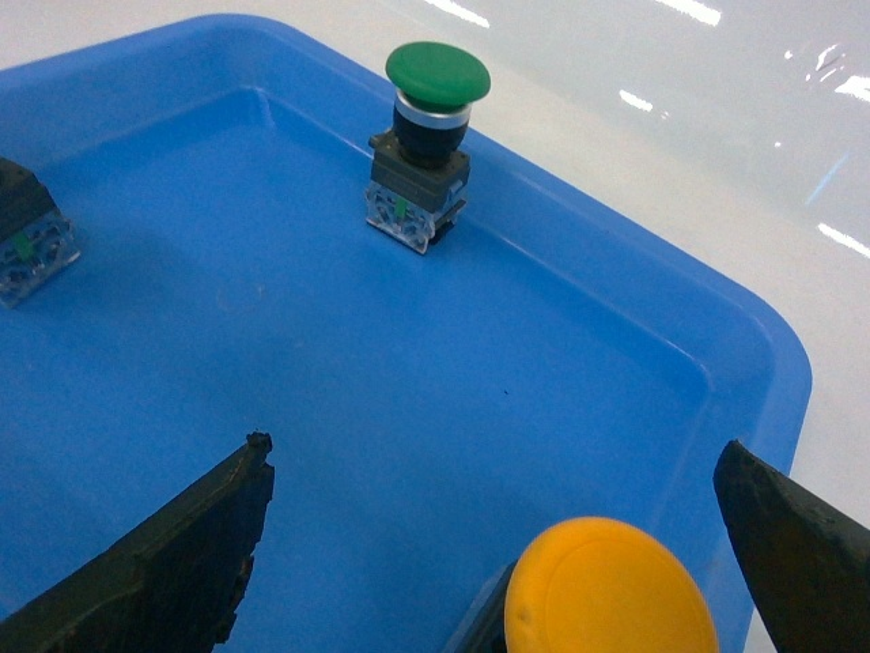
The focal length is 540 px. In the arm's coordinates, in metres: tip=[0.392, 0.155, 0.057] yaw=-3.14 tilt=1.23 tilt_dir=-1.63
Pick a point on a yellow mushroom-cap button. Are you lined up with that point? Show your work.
Yellow mushroom-cap button: pixel (608, 592)
Where the gripper would land, going straight down: (428, 572)
Offset right in the picture ~ 0.020 m
Offset up in the picture ~ -0.022 m
Picture right, in the arm's axes = (cos(yaw), sin(yaw)) = (cos(-3.14), sin(-3.14)) = (-1.000, -0.002)
Picture up, in the arm's axes = (-sin(yaw), cos(yaw)) = (0.002, -1.000)
Move = offset right * picture right + offset up * picture up = 0.020 * (-1.000, -0.002) + (-0.022) * (0.002, -1.000) = (-0.020, 0.022) m
New position = tip + move = (0.392, 0.155) + (-0.020, 0.022) = (0.372, 0.177) m
Length of the move = sqrt((-0.020)**2 + 0.022**2) = 0.030 m
Lined up (within 0.02 m)? 0.030 >= 0.02, so no
